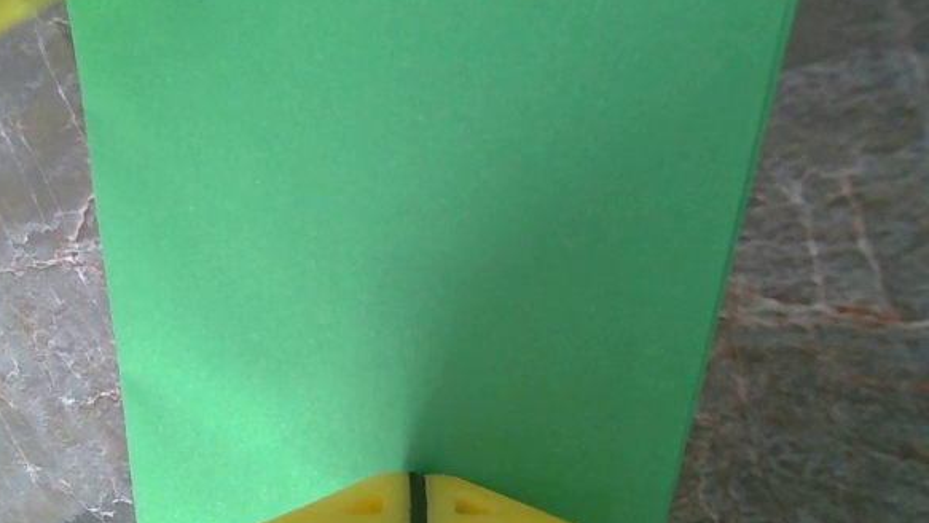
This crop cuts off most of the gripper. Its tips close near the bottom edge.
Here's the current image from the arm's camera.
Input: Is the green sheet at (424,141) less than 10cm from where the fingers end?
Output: Yes
